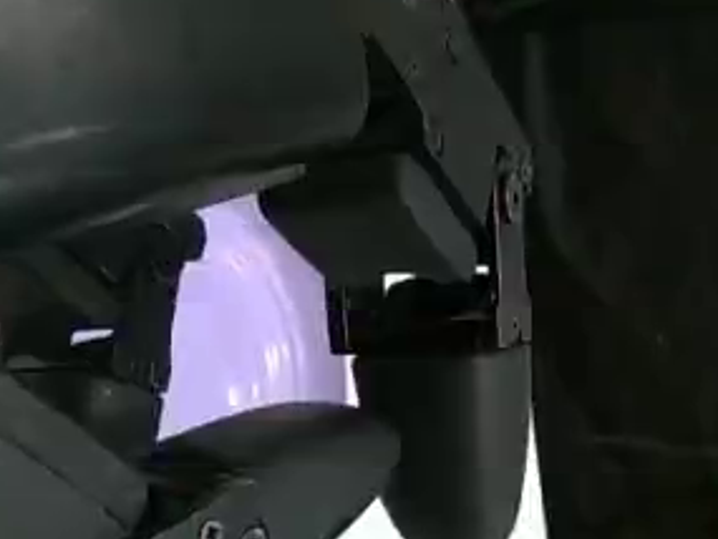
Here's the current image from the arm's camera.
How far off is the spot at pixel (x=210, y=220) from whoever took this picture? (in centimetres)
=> 41.4 cm
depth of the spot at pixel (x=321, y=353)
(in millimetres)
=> 458 mm
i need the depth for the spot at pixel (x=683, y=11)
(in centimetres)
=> 86.6 cm
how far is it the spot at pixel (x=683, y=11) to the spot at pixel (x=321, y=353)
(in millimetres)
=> 565 mm
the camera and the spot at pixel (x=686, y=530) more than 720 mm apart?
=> yep
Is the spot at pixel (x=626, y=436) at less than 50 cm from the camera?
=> nope
